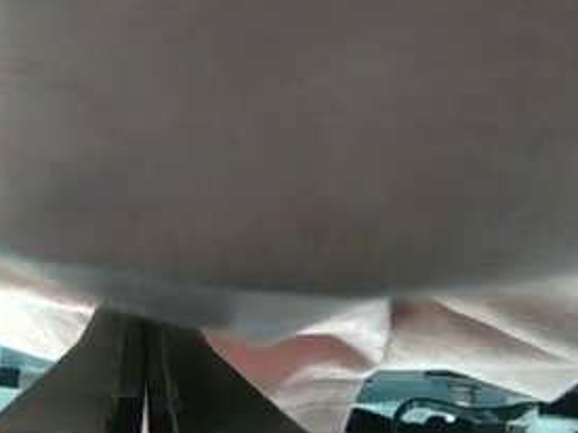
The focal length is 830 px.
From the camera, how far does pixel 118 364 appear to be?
0.10m

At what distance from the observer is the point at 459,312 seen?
17.3 centimetres

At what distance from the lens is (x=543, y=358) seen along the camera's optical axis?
0.575 ft

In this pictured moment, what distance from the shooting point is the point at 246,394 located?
3.68 inches

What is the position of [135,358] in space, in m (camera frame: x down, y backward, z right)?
(0.018, -0.105, -0.020)

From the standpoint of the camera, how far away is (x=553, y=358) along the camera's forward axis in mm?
174

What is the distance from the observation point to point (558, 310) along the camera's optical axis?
154 mm

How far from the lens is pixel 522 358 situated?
0.18 m

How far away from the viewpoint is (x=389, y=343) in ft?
0.63

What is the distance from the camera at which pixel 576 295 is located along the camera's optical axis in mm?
147
